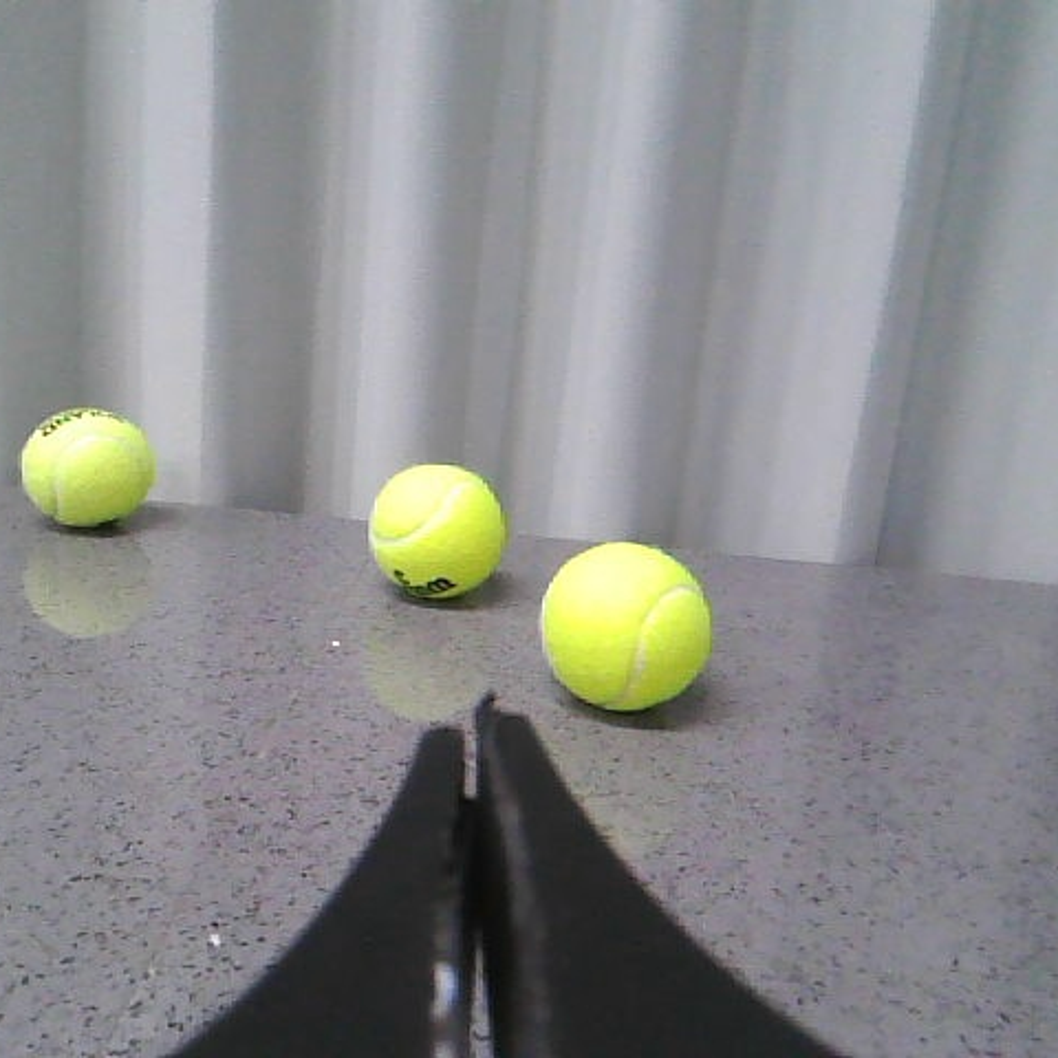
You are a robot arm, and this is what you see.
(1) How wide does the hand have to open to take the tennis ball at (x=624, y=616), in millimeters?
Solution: About 65 mm, judging by the image.
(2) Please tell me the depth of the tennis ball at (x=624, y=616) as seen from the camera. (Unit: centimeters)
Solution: 40.6 cm or so.
